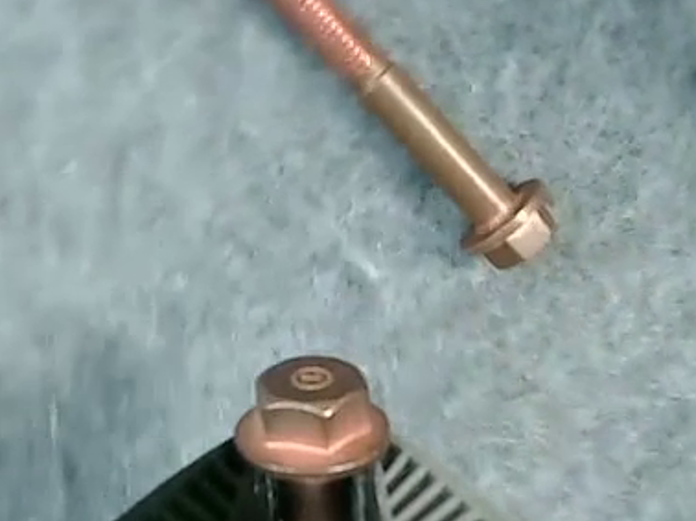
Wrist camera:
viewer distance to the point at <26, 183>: 17.1 centimeters
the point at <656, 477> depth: 19.6 centimeters
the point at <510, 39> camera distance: 16.1 centimeters
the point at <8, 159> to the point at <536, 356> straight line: 11.9 centimeters
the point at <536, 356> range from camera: 18.4 centimeters
